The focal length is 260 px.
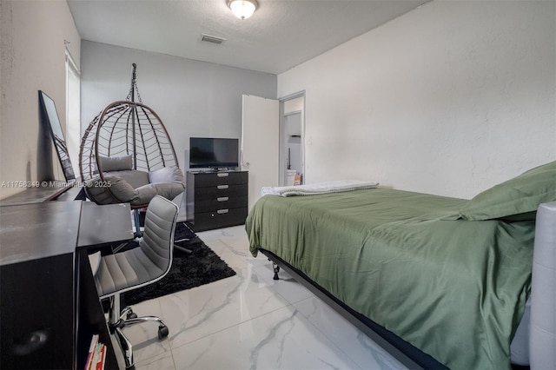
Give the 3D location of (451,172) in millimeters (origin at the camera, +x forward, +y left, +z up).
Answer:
(2445, -1609, 117)

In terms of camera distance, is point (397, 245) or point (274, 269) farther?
point (274, 269)

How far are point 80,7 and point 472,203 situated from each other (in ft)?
12.1

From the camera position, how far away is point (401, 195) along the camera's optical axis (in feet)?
7.80

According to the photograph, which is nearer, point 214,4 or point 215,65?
point 214,4

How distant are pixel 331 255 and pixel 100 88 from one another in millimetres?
3732

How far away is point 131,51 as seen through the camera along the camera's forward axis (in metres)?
3.67

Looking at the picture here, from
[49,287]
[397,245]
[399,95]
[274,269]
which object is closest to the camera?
[49,287]

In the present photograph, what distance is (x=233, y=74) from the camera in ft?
14.6

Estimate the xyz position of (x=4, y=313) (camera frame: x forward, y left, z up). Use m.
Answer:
(0.58, 0.61, -0.28)

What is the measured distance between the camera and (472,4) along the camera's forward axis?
2246 mm

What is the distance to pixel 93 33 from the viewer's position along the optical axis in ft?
10.5

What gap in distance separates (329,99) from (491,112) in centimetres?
197

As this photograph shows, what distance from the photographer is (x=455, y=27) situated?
236 centimetres

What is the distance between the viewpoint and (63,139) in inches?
90.1

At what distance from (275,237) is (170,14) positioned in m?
2.53

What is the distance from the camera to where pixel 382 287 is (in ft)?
3.99

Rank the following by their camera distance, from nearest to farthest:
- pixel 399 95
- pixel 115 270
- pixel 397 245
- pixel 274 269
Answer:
pixel 397 245 → pixel 115 270 → pixel 274 269 → pixel 399 95

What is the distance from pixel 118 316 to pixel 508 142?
2967 mm

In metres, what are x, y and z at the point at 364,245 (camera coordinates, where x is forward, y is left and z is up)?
(1.34, -0.44, -0.31)

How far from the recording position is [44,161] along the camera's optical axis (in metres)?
1.91

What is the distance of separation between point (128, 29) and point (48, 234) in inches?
127

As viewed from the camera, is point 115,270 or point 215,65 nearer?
point 115,270
